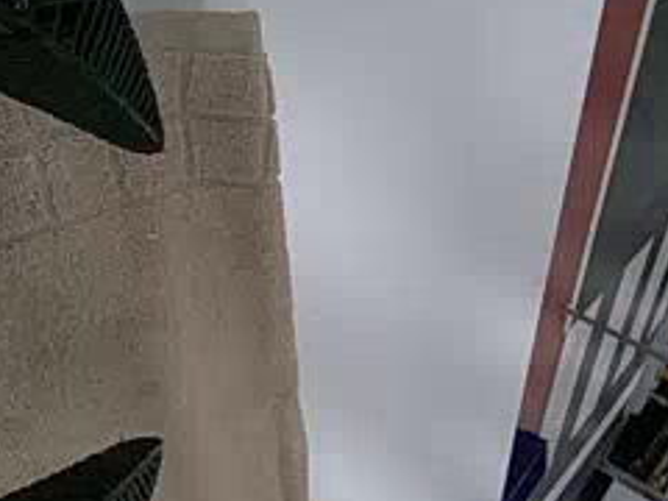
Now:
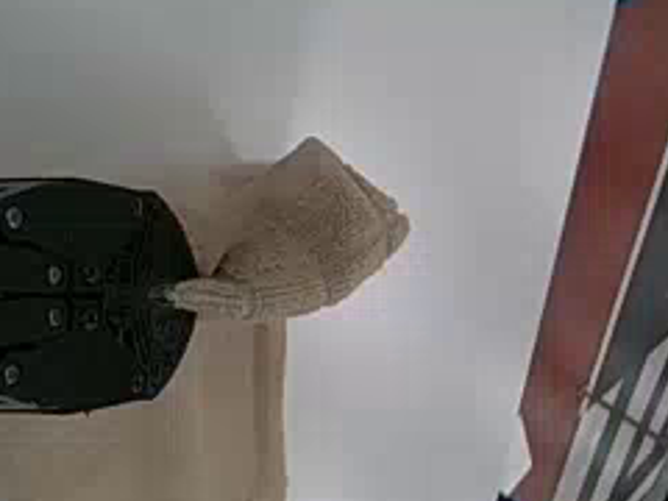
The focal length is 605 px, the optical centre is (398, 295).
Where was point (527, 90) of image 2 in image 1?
[539, 56]
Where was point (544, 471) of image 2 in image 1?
[535, 392]
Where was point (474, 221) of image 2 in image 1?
[493, 194]
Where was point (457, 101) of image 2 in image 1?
[476, 82]
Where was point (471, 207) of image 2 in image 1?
[490, 182]
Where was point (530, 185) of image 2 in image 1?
[541, 148]
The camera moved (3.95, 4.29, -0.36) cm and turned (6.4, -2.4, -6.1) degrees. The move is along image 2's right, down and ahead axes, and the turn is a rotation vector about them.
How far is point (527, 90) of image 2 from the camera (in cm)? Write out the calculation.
Same point in image 1: (539, 56)
Lens distortion: small
Without the rotation = (539, 56) rotated by (-6.4, 2.4, 6.1) degrees = (581, 146)
Parallax in y = 146 − 90 = 56 px
Pixels from centre = 146 − 295 = -149 px
Depth = (focal length × move down − pixels from centre × move ahead) ÷ parallax = (605 × 4.29 − (-149) × (-0.36)) ÷ 56 = (2595.45 − 53.64) ÷ 56 = 2541.81 ÷ 56 = 45.4 cm
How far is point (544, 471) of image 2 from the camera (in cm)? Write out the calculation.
Same point in image 1: (535, 392)
Lens distortion: small
Without the rotation = (535, 392) rotated by (-6.4, 2.4, 6.1) degrees = (551, 480)
Parallax in y = 480 − 471 = 9 px, too small to triangulate
Depth ≈ 421.1 cm
